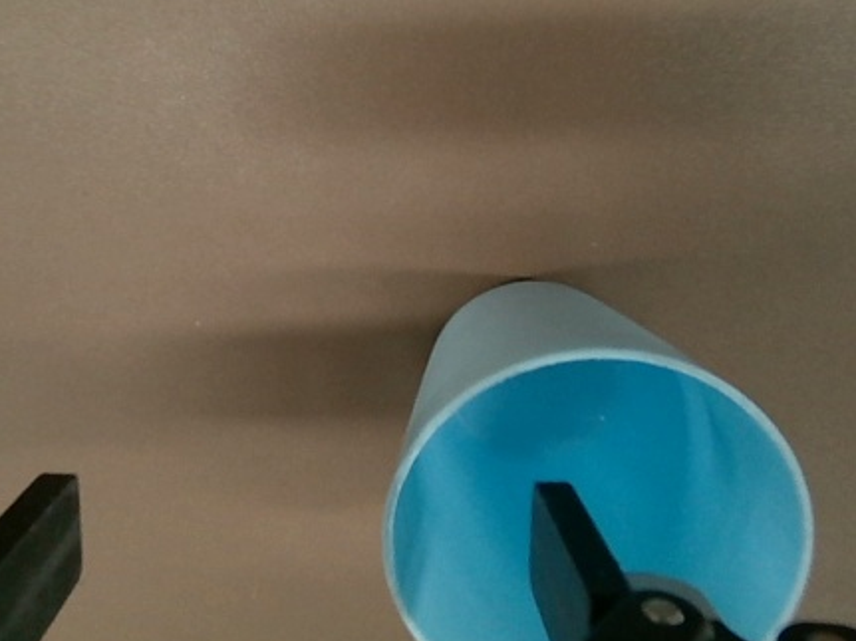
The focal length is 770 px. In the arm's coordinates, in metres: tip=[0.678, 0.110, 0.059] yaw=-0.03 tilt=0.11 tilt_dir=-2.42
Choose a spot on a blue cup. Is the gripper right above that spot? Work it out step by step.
Blue cup: at (545, 387)
Spot straight below the gripper: (339, 398)
Gap right in the picture: about 0.060 m
Gap up in the picture: about 0.005 m
Picture right, in the arm's axes = (cos(yaw), sin(yaw)) = (cos(-0.03), sin(-0.03)) = (1.000, -0.030)
Picture up, in the arm's axes = (-sin(yaw), cos(yaw)) = (0.030, 1.000)
Move = gap right * picture right + gap up * picture up = 0.060 * (1.000, -0.030) + 0.005 * (0.030, 1.000) = (0.060, 0.003) m
Target = tip + move = (0.678, 0.110) + (0.060, 0.003) = (0.738, 0.113) m
Length of the move = sqrt(0.060^2 + 0.003^2) = 0.060 m
Lined up (within 0.02 m)? 0.060 >= 0.02, so no
